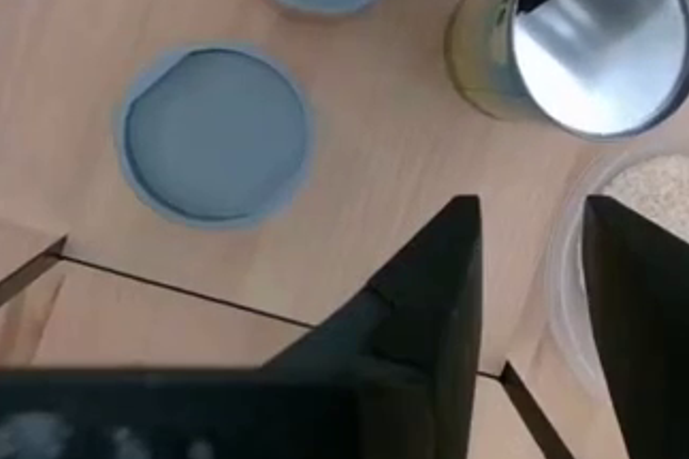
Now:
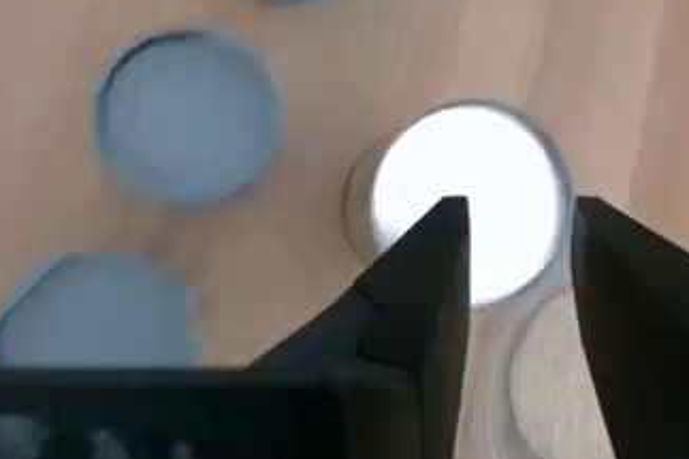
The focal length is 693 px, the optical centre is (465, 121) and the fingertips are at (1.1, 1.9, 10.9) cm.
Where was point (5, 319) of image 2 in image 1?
[133, 106]
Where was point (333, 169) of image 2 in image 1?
out of view
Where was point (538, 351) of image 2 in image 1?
[634, 193]
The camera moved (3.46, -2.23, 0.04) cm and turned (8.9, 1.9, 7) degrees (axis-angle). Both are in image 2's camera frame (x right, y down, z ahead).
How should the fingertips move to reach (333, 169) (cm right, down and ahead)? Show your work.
Same point in image 1: out of view, so can't triangulate
Depth: about 30.8 cm
Right of the camera = (x - centre x) * depth / focal length = (333 - 465) * 30.8 / 693 = -5.9 cm
Down from the camera = (y - centre y) * depth / focal length = (169 - 121) * 30.8 / 693 = 2.1 cm
Offset = (right, down, depth) - fingertips = (-5.9, 2.1, 30.8) - (1.1, 1.9, 10.9) = (-7.0, 0.2, 19.9) cm
Between the fingers? no
